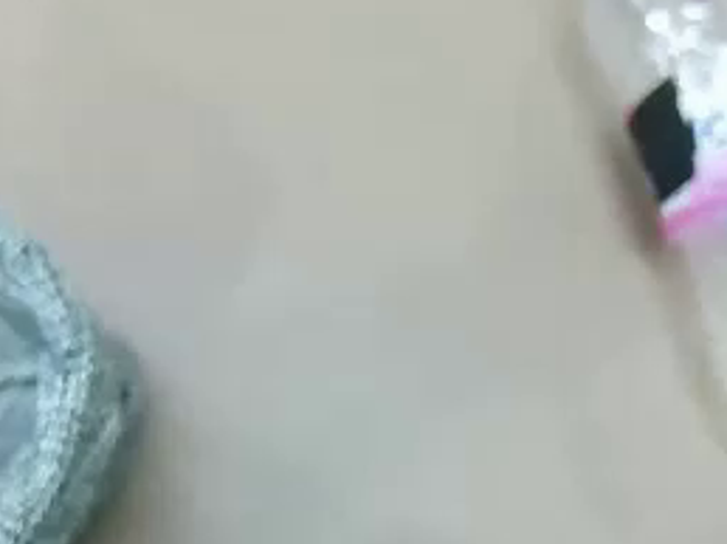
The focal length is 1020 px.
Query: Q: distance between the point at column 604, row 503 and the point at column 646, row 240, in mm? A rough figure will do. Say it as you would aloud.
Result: seventy-two millimetres
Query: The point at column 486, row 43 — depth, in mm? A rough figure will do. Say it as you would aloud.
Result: two hundred eighty-four millimetres
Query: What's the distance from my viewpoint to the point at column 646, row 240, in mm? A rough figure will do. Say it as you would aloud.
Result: two hundred seventy-six millimetres
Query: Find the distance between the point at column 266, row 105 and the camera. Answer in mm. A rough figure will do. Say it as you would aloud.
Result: two hundred sixty-nine millimetres
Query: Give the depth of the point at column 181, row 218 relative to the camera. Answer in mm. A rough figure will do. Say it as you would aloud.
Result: two hundred fifty-eight millimetres
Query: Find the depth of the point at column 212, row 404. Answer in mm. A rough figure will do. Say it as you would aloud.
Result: two hundred forty-seven millimetres
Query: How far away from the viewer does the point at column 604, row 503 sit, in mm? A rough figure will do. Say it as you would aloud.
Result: two hundred fifty-five millimetres
